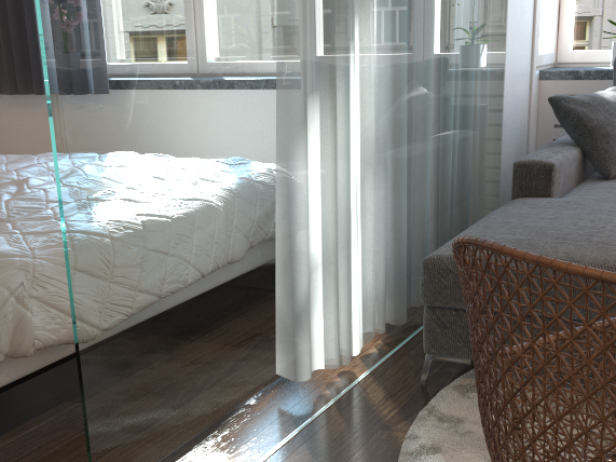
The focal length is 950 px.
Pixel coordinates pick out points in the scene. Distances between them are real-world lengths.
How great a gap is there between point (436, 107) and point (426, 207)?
34cm

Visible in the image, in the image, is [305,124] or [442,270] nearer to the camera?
[305,124]

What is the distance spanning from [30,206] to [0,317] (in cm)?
59

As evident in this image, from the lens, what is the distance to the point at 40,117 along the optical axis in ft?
17.4

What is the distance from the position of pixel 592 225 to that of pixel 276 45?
4.00ft

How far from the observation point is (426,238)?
3.42m

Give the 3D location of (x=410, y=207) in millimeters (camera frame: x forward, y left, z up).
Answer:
(3245, -342, 74)

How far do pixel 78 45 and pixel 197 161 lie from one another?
1.40 feet

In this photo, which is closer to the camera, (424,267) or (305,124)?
(305,124)

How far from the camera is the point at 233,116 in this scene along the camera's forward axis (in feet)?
7.10

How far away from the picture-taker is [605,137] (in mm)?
3877

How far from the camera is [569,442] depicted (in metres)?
1.44

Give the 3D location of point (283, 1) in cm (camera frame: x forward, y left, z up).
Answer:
(234, 6, 53)

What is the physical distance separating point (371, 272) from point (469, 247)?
53.9 inches

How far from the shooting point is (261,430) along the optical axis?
7.78 ft

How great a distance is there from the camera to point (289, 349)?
2.49m

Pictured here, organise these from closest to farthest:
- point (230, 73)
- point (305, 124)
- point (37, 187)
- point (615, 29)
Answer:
1. point (230, 73)
2. point (305, 124)
3. point (37, 187)
4. point (615, 29)

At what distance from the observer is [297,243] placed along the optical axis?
2.49 meters

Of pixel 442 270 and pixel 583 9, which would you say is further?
pixel 583 9

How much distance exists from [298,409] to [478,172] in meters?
1.71

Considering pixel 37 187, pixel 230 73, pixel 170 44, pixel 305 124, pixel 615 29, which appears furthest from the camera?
pixel 615 29

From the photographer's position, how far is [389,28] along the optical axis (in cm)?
296

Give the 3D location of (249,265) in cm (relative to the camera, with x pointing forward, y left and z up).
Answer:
(227, 14, -8)
